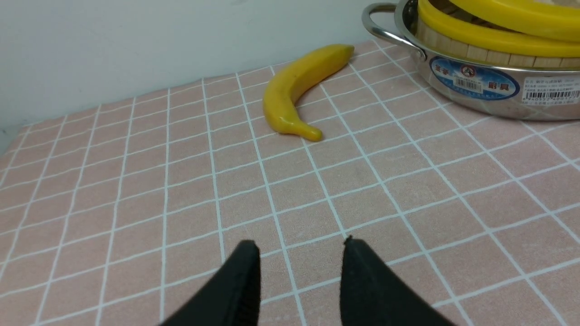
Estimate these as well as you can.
Q: Tell me the distance from the viewpoint to the spot at pixel (56, 100). In cm, please. Just the number.
A: 52.6
Q: For this image, determine the depth of the spot at pixel (99, 35). In cm, please. Just the number.
A: 48.4
Q: the depth at the spot at pixel (125, 214)? In cm, please. Just the number.
A: 36.6
